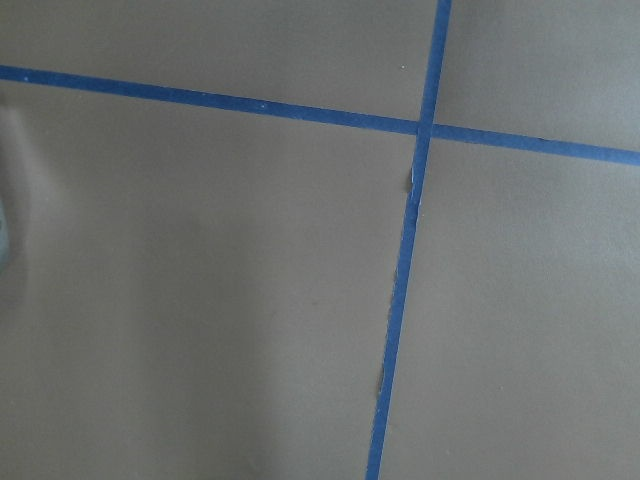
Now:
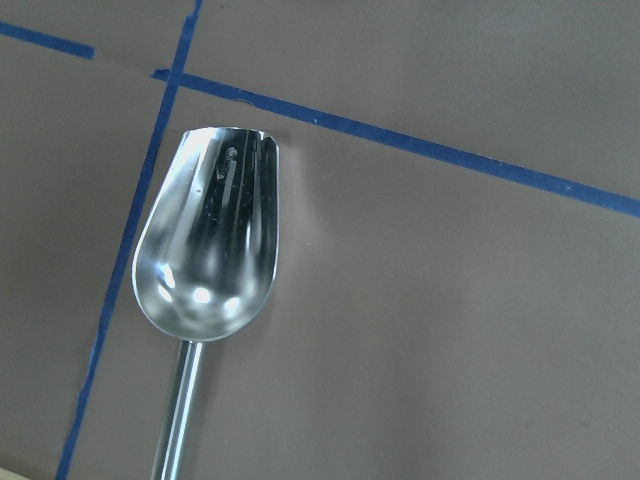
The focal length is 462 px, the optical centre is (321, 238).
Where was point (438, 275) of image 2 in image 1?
[172, 204]
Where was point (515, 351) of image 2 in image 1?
[251, 257]
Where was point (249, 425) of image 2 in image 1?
[32, 382]
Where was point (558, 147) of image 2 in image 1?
[248, 72]
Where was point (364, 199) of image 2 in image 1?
[90, 147]
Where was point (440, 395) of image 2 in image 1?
[198, 310]
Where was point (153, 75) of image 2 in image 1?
out of view
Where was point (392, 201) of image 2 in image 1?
[116, 144]
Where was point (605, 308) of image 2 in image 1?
[314, 204]
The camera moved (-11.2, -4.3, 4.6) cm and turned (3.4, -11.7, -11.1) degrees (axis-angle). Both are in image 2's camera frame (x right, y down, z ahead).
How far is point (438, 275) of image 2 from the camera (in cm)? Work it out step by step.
Match in image 1: (172, 204)
Lens distortion: small
With the camera's turn undone = (172, 204) rotated by (-3.4, 11.7, 11.1) degrees = (277, 214)
Shift in x = 277 − 438 = -161 px
Pixels from centre = 277 − 321 = -44 px
Depth = (focal length × move right − pixels from centre × move ahead) / shift = (462 × (-11.2) − (-44) × 4.6) / (-161) = (-5174.4 − (-202.4)) / (-161) = -4972 / (-161) = 30.9 cm
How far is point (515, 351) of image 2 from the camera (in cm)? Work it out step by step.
Match in image 1: (251, 257)
Lens distortion: small
With the camera's turn undone = (251, 257) rotated by (-3.4, 11.7, 11.1) degrees = (340, 279)
Shift in x = 340 − 515 = -175 px
Pixels from centre = 340 − 321 = 19 px
Depth = (focal length × move right − pixels from centre × move ahead) / shift = (462 × (-11.2) − 19 × 4.6) / (-175) = (-5174.4 − 87.4) / (-175) = -5261.8 / (-175) = 30.1 cm
